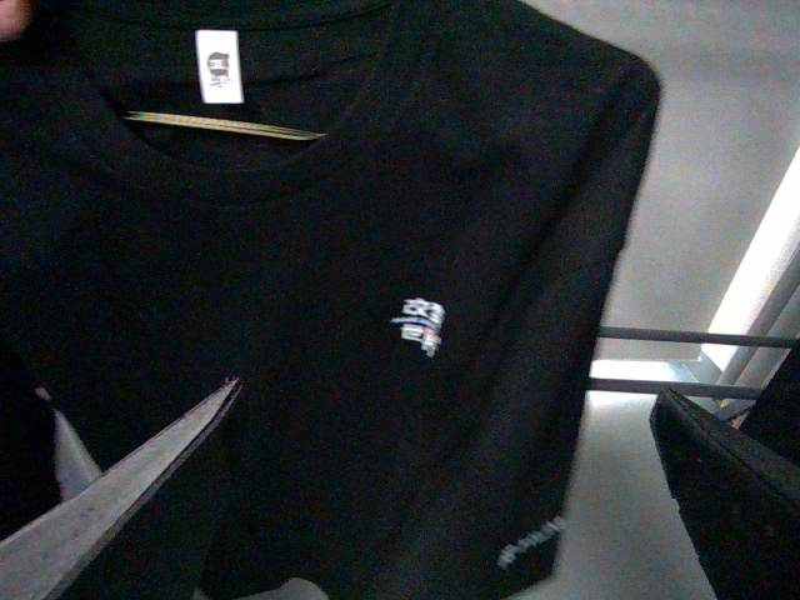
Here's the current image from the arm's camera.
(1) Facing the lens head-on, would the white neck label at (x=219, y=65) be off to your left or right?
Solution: right
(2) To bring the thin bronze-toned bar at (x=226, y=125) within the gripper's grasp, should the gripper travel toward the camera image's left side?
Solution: yes
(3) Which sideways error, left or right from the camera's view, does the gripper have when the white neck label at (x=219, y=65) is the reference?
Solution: right
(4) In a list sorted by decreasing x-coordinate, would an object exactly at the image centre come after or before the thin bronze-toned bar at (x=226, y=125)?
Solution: before
